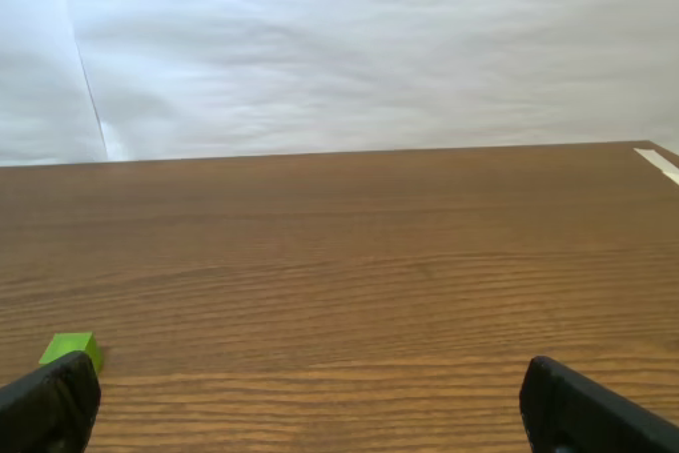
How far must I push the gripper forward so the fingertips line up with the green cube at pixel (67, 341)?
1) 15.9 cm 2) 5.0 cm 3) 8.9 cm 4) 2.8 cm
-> 1
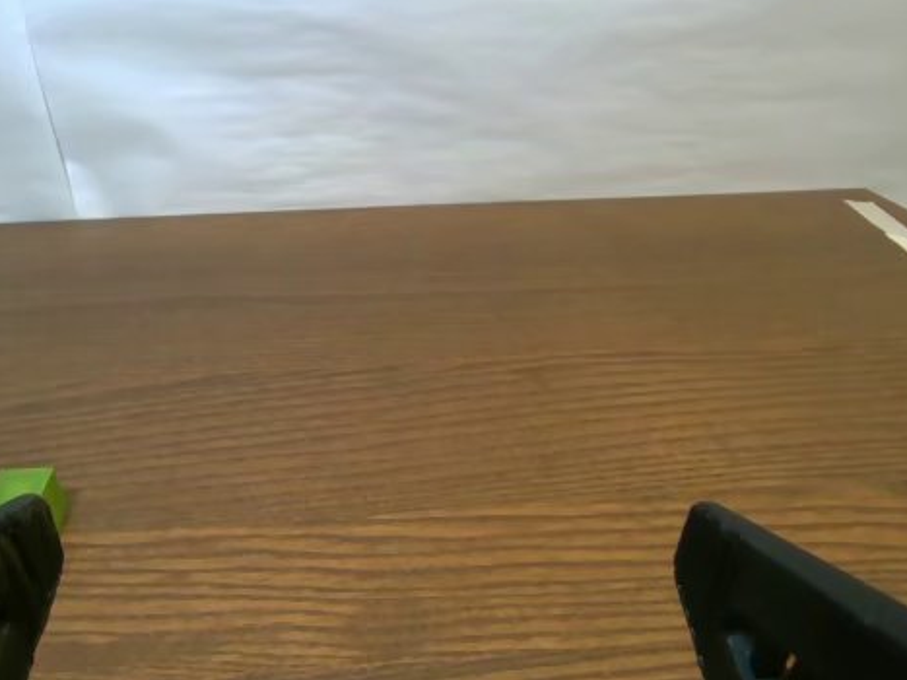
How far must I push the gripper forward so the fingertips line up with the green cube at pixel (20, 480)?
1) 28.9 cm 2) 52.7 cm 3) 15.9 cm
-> 3
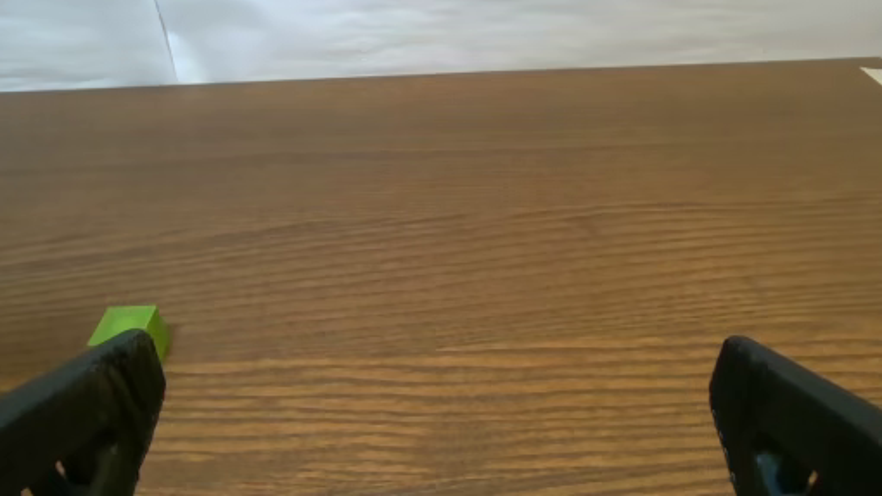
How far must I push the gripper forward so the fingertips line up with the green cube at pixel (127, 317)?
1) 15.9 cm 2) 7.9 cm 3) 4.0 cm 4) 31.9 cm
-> 1
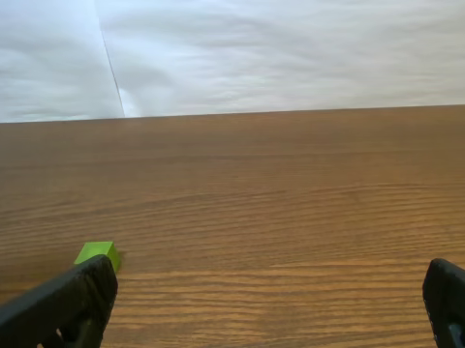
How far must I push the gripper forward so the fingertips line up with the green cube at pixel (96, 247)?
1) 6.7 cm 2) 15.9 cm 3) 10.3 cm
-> 2
